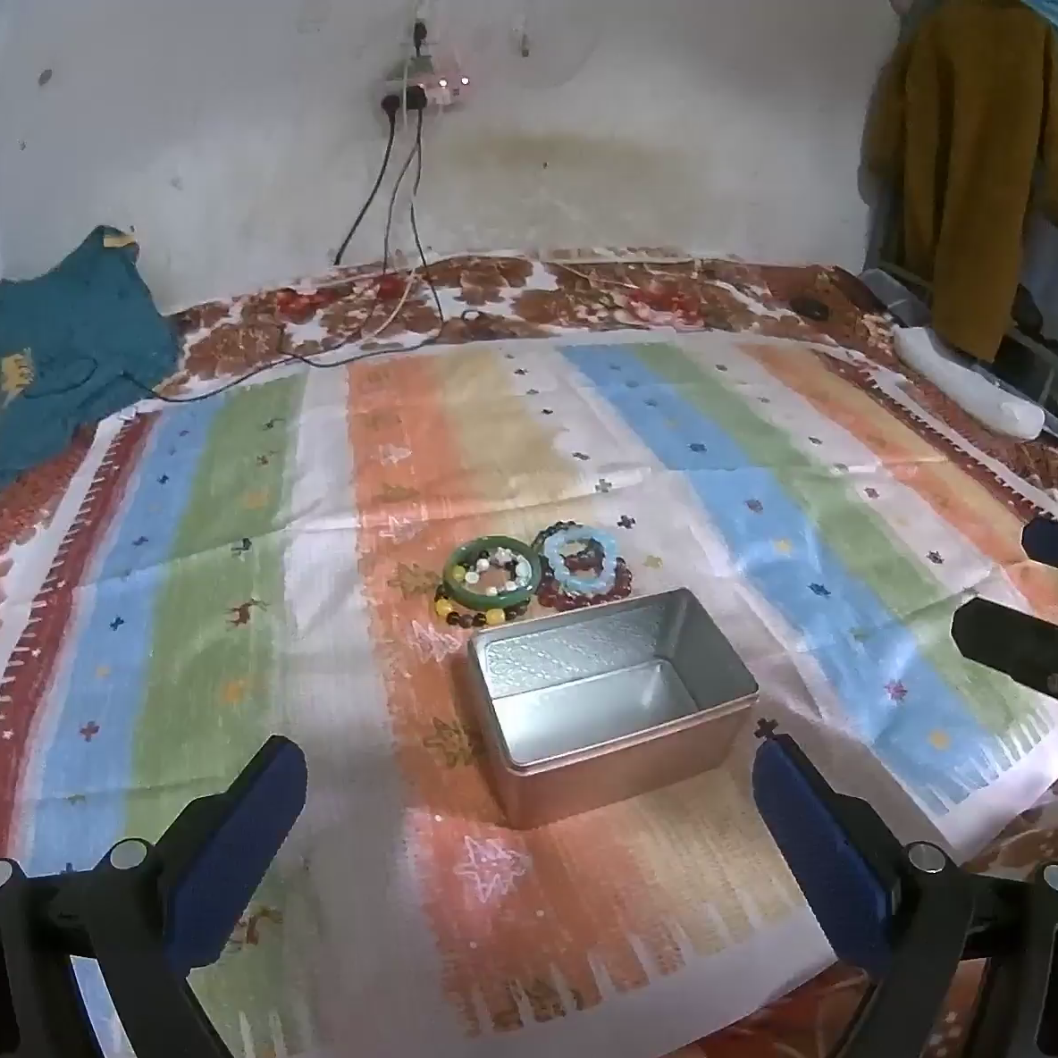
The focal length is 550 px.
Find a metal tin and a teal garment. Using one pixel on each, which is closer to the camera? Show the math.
Metal tin: at (601, 703), depth ≈ 34.3 cm
Teal garment: at (96, 360), depth ≈ 64.2 cm
Depths: 34.3 < 64.2
Answer: metal tin
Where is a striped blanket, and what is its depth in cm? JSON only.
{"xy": [234, 583], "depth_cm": 40.8}
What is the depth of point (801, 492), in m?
0.534
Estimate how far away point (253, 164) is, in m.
0.722
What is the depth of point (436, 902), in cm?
24.2
